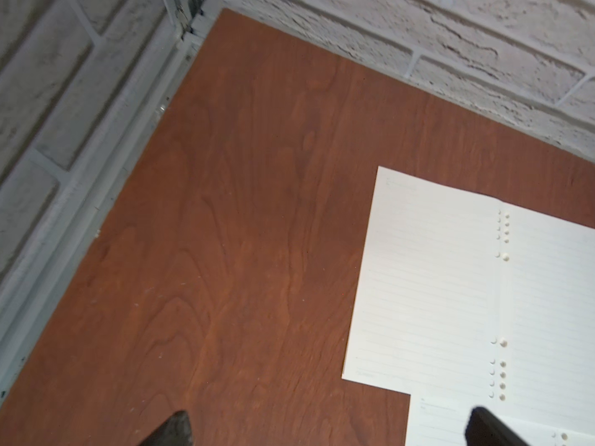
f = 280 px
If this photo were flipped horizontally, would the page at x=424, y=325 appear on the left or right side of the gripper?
left
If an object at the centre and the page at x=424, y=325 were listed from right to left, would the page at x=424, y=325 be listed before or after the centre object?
before
